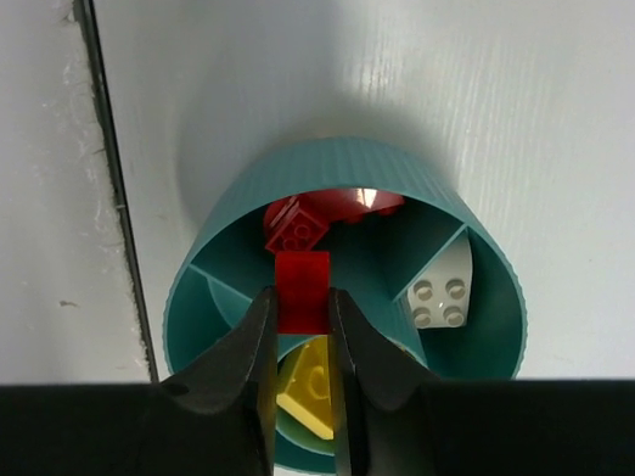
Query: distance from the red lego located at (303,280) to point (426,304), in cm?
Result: Straight line: 11.8 cm.
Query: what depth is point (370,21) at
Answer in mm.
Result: Point (370,21) sits about 224 mm away.
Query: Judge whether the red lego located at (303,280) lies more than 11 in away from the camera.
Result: No.
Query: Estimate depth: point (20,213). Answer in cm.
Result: Somewhere near 26.4 cm.
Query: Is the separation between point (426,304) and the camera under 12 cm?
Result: No.
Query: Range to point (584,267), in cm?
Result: About 28.7 cm from the camera.
